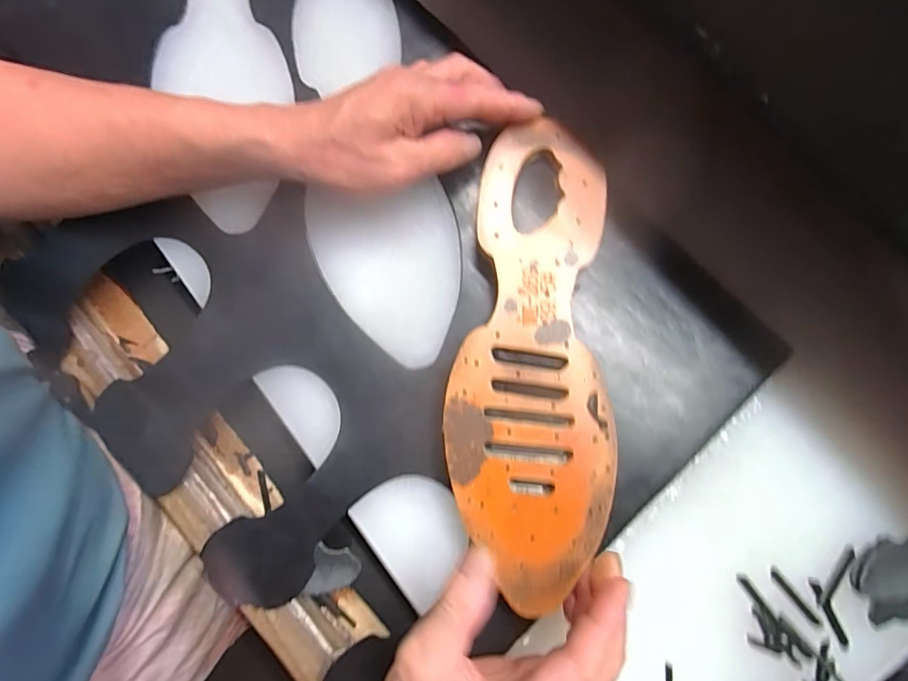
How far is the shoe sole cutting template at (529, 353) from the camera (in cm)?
29.7
